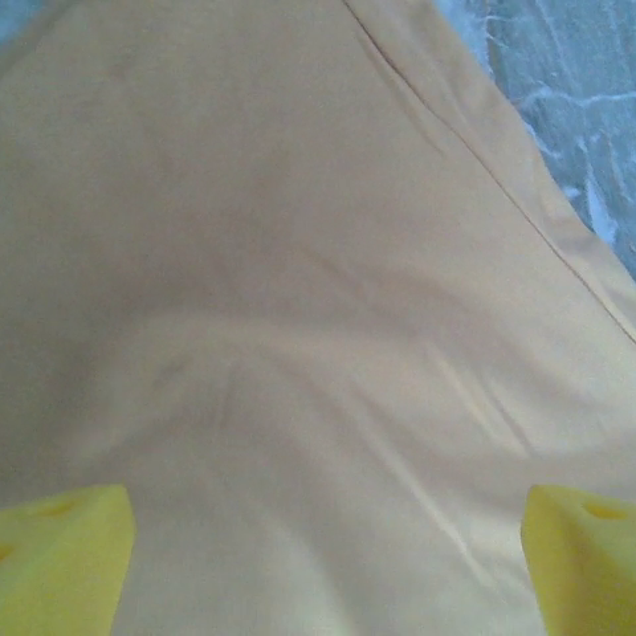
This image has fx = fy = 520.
Q1. How far forward of the tool tip is the cloth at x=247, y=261, along the tool axis?
A1. The cloth lies ahead of the gripper tips, along the gripper axis, by 52 mm.

Q2. For pointing straight at the cloth, is the needed shift up or down in the camera frame?
A2. As shown by the wrist cam, the gripper reaches the cloth in aim by moving up.

Q3. side-to-side offset of the cloth from fingertips
A3. Compared with the fingertips, the cloth sits off to the side by 19 mm to the left.

